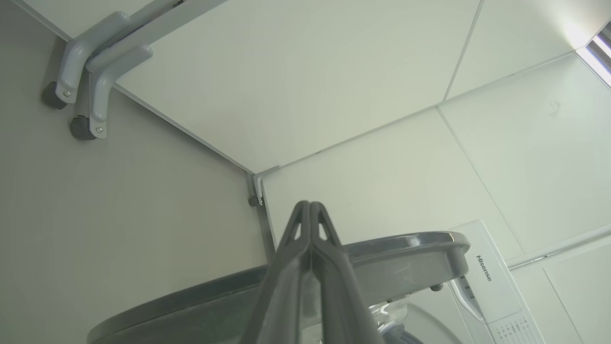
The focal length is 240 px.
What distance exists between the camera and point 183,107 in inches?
28.86

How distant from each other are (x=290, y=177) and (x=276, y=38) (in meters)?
0.662

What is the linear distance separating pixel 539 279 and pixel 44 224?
1.324 metres

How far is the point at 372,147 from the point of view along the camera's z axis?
1.113m

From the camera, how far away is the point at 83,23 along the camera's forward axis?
49.8 cm

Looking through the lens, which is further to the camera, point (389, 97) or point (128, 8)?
point (389, 97)

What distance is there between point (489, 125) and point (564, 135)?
26.5 cm

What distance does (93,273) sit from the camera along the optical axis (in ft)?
1.500

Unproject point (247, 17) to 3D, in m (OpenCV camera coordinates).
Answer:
(-0.135, -0.365, 0.574)

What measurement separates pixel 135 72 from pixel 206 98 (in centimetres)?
18.8

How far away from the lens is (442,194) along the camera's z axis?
3.124 ft

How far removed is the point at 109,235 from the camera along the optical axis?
1.702 feet

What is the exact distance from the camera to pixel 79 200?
0.477m

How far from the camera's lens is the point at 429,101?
3.348 ft

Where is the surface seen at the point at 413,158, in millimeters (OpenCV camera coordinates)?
(463, -58, 1040)

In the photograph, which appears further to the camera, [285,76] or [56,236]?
[285,76]

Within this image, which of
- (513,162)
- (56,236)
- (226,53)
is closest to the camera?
(56,236)

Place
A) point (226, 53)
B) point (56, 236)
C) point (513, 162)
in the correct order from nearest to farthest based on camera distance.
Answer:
point (56, 236)
point (226, 53)
point (513, 162)

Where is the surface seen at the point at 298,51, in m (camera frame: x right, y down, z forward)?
(-0.018, -0.337, 0.682)

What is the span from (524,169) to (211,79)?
114.9 centimetres

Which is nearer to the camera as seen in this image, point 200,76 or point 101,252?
point 101,252

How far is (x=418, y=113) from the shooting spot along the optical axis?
1.102m

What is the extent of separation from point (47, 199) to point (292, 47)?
639 mm
